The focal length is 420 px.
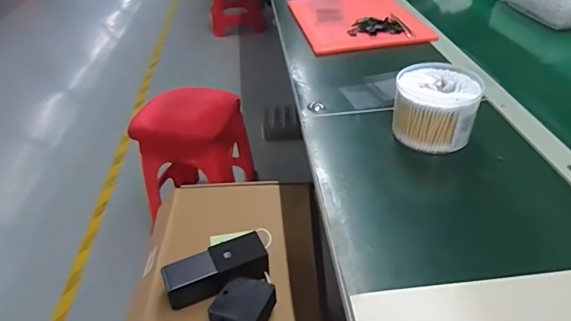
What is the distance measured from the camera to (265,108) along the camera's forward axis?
1964mm

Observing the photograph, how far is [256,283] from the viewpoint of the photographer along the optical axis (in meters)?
0.61

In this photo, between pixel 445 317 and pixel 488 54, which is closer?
pixel 445 317

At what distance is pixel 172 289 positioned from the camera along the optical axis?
597mm

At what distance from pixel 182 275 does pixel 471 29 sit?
3.745 ft

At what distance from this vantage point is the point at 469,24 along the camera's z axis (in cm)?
128.5

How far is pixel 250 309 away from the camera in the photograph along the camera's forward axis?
1.860 ft

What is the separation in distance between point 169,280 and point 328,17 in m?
0.68

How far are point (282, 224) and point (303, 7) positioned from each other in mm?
564

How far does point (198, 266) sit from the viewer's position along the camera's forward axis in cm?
61.9

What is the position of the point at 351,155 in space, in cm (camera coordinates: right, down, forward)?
(10.2, -0.8, 64.6)

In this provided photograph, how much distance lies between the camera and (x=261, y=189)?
804 mm

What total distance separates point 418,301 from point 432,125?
9.50 inches

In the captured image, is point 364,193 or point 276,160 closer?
point 364,193

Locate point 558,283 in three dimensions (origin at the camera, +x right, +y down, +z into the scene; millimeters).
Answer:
(252, 114, 388)

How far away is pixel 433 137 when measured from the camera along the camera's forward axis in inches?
21.58

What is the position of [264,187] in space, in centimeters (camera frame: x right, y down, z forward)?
(-4.0, 5.2, 80.8)

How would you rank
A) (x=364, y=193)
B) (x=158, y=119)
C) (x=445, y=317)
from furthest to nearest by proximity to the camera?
1. (x=158, y=119)
2. (x=364, y=193)
3. (x=445, y=317)

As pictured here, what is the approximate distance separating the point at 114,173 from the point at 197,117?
706 mm

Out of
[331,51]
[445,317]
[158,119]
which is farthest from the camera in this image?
[158,119]

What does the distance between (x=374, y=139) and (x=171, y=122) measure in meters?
0.73

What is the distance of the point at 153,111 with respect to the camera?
4.070ft

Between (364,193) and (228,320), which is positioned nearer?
(228,320)
